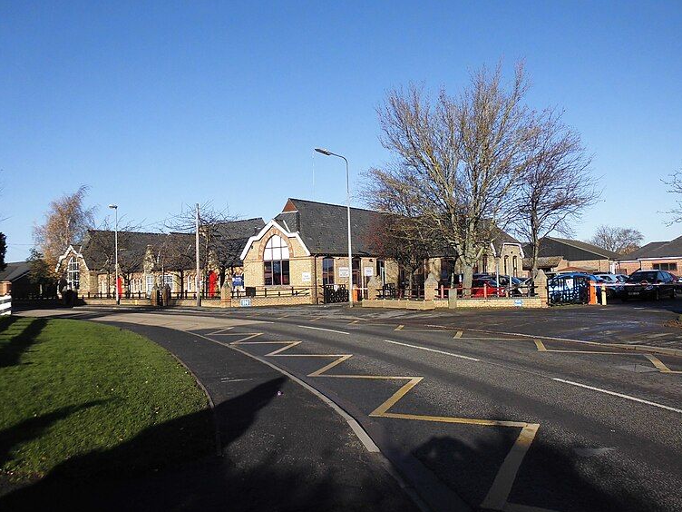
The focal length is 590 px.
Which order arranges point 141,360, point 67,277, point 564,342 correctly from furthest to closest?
point 67,277
point 564,342
point 141,360

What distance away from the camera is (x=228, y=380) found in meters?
11.3

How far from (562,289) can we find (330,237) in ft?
64.5

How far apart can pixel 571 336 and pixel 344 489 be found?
547 inches

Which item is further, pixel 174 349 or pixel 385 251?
pixel 385 251

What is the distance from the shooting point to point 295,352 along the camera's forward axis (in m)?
15.6

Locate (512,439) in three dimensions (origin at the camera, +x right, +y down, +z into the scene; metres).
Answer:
(2.01, 2.15, 6.90)

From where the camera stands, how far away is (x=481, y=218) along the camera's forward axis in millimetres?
32663

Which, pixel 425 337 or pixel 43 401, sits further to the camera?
pixel 425 337

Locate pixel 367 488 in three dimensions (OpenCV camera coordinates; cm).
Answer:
(24, 212, 537)

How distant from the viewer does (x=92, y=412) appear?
308 inches

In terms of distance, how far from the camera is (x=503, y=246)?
6131 centimetres

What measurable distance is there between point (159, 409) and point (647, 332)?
47.9 ft

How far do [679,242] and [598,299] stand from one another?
3618 cm

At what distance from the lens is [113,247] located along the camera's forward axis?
59.6 metres

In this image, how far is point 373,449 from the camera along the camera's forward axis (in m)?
6.58

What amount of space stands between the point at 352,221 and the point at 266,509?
153ft

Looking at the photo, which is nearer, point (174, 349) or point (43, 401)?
point (43, 401)

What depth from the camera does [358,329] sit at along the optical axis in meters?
21.2

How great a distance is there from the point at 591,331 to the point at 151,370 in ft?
43.6

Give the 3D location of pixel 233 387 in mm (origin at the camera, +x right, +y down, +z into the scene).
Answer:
(-1937, 2363, 10645)

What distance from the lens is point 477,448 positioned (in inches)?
261

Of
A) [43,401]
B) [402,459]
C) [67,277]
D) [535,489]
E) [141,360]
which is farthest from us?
[67,277]
